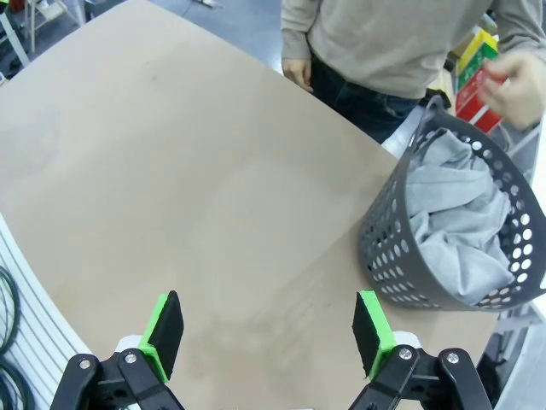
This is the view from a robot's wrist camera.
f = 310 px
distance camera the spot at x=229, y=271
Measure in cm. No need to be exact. 43
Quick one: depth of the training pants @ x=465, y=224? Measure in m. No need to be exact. 0.36
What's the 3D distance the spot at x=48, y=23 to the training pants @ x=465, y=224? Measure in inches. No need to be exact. 120
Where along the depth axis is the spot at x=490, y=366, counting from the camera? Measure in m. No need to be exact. 1.28
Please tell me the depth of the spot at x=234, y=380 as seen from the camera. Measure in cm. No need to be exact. 38
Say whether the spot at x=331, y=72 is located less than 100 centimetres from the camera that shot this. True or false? True
